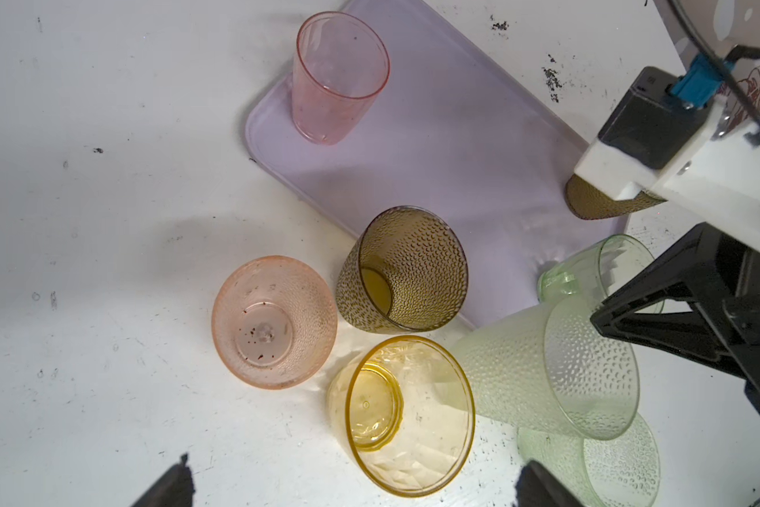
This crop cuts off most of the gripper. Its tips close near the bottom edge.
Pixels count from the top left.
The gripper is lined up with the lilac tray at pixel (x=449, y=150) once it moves 10.5 cm to the right and 0.1 cm up.
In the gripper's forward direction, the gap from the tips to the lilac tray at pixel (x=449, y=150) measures 34.6 cm.
